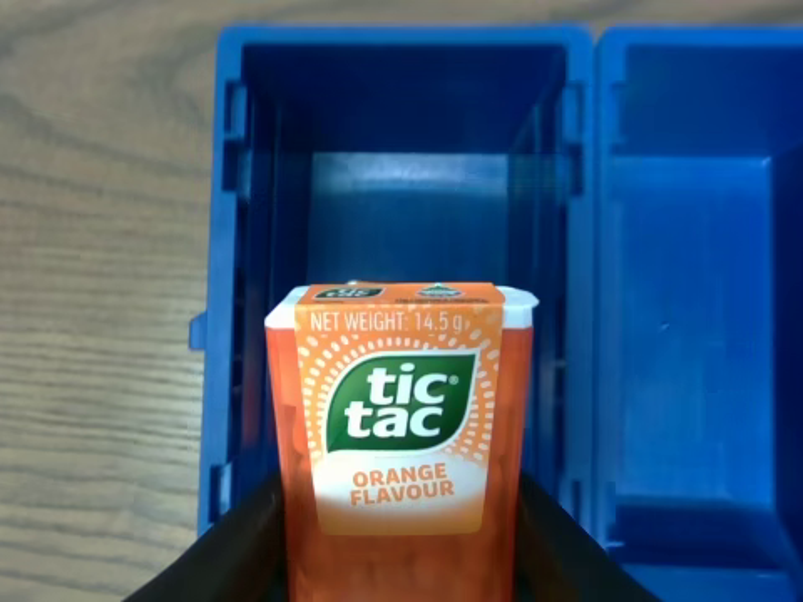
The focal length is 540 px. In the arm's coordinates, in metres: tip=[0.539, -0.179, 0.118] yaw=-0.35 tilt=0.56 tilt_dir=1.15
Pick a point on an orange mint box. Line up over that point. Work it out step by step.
Orange mint box: pixel (405, 425)
Going straight down, the gripper lands at: (391, 503)
Gap right in the picture ≈ 0.002 m
Gap up in the picture ≈ 0.017 m
Picture right, in the arm's axes = (cos(yaw), sin(yaw)) = (cos(-0.35), sin(-0.35)) = (0.939, -0.343)
Picture up, in the arm's axes = (-sin(yaw), cos(yaw)) = (0.343, 0.939)
Move = gap right × picture right + gap up × picture up = 0.002 × (0.939, -0.343) + 0.017 × (0.343, 0.939) = (0.008, 0.015) m
Goal = tip + move = (0.539, -0.179) + (0.008, 0.015) = (0.547, -0.164) m
Distance to move = √(0.008² + 0.015²) = 0.017 m
Lined up already (within 0.02 m)? 0.017 < 0.02, so yes
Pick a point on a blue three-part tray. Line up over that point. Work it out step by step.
Blue three-part tray: pixel (402, 69)
Going straight down, the gripper lands at: (391, 503)
Gap right in the picture ≈ 0.000 m
Gap up in the picture ≈ 0.107 m
Picture right, in the arm's axes = (cos(yaw), sin(yaw)) = (cos(-0.35), sin(-0.35)) = (0.939, -0.343)
Picture up, in the arm's axes = (-sin(yaw), cos(yaw)) = (0.343, 0.939)
Move = gap right × picture right + gap up × picture up = 0.000 × (0.939, -0.343) + 0.107 × (0.343, 0.939) = (0.037, 0.100) m
Goal = tip + move = (0.539, -0.179) + (0.037, 0.100) = (0.576, -0.079) m
Distance to move = √(0.037² + 0.100²) = 0.107 m
Lined up already (within 0.02 m)? 0.107 ≥ 0.02, so no
